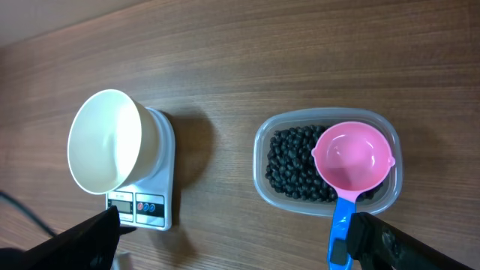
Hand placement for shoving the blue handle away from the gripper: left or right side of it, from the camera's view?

left

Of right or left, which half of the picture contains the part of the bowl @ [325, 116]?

right

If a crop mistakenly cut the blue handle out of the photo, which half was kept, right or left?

left

